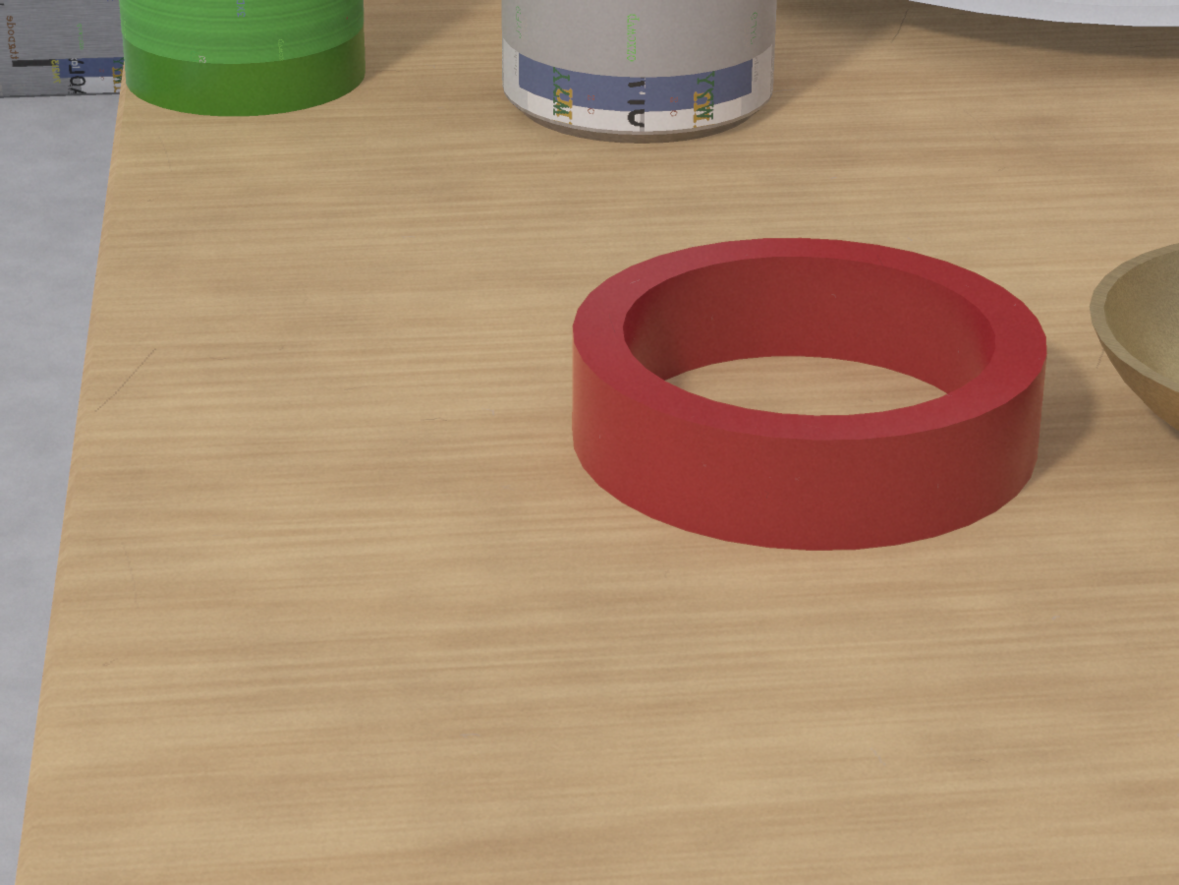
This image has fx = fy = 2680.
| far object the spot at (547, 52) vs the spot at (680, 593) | spot at (547, 52) |
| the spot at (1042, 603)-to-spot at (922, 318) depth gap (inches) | 3.0 |
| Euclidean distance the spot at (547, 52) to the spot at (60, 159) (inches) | 80.6 |
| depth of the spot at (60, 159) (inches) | 105.2 |
